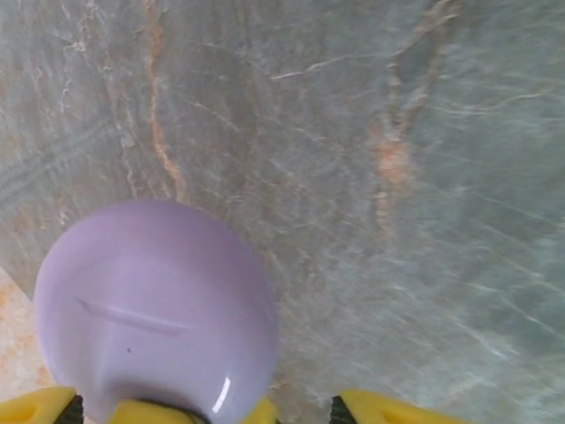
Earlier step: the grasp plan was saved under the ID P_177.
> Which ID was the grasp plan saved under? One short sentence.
The grasp plan was saved under the ID P_177.
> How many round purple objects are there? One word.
One
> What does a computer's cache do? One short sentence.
It keeps frequently used data close by so it can be accessed faster.
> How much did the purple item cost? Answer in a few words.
Can't tell from the photo.
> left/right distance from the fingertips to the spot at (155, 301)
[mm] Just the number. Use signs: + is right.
-10
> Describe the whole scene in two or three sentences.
A glossy, round lavender object, like a plate or bowl, lies on a grey-green stone-like surface with white and rust-coloured veins. Yellow and black parts, probably of the gripper, show along the bottom edge. A paler, orange-mottled surface is visible at the lower left.
